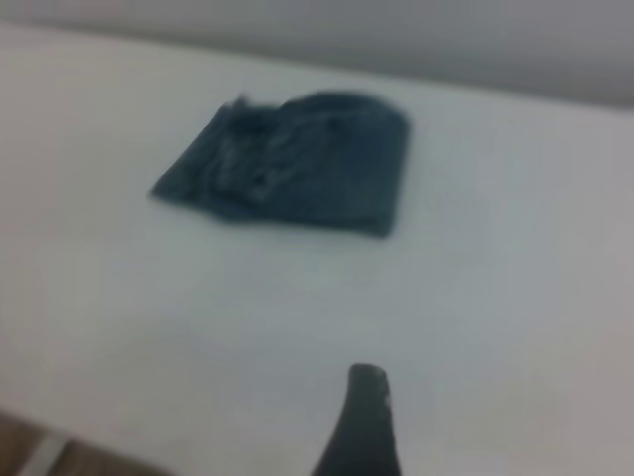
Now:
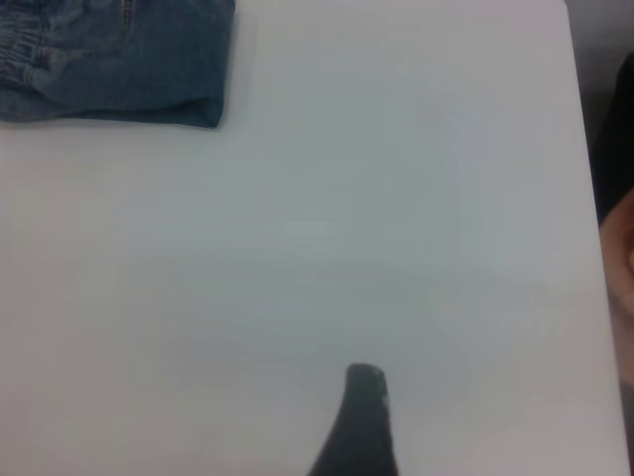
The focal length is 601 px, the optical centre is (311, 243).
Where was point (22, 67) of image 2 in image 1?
[245, 184]
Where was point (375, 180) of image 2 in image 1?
[524, 298]
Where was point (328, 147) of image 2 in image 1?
[482, 263]
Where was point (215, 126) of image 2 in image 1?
[384, 234]
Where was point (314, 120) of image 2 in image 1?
[471, 238]
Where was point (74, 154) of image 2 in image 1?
[274, 252]
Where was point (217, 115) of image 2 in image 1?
[386, 226]
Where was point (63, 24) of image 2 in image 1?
[275, 149]
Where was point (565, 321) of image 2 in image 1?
out of view
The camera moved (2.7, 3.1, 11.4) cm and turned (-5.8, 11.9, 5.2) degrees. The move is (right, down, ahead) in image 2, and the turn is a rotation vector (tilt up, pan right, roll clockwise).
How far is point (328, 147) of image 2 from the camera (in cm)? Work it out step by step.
Same point in image 1: (482, 263)
Lens distortion: small
Without the rotation = (482, 263) rotated by (5.8, -11.9, -5.2) degrees = (352, 193)
Disparity in y = 193 − 147 = 46 px
Pixels from centre = 193 − 243 = -50 px
Depth = (focal length × move down − pixels from centre × move ahead) ÷ disparity = (601 × 3.1 − (-50) × 11.4) ÷ 46 = (1863.1 − (-570)) ÷ 46 = 2433.1 ÷ 46 = 52.9 cm
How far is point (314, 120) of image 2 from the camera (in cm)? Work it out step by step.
Same point in image 1: (471, 238)
Lens distortion: small
Without the rotation = (471, 238) rotated by (5.8, -11.9, -5.2) degrees = (339, 169)
Disparity in y = 169 − 120 = 49 px
Pixels from centre = 169 − 243 = -74 px
Depth = (focal length × move down − pixels from centre × move ahead) ÷ disparity = (601 × 3.1 − (-74) × 11.4) ÷ 49 = (1863.1 − (-843.6)) ÷ 49 = 2706.7 ÷ 49 = 55.2 cm
